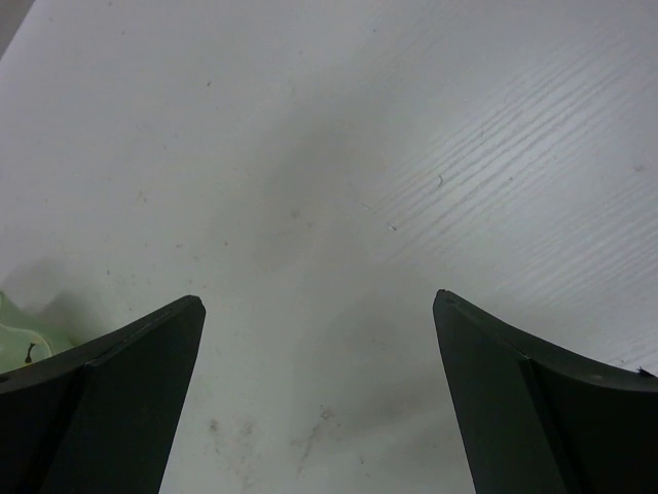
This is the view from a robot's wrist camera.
The surface at (356, 445) is it farther from camera than the surface at (534, 460)? Write 1 for yes and 0 for no.
1
Check if the surface at (361, 402) is closer to camera than the surface at (148, 406). Write 1 for yes and 0 for no.
0
Give the depth of the surface at (324, 172) relative to the camera.
about 25.6 centimeters
is the surface at (606, 172) nearer to camera compared to the surface at (273, 30)
Write 1 for yes and 0 for no.
1
What is the direct line distance between the surface at (361, 402) and the surface at (606, 172)?
about 18.3 centimeters
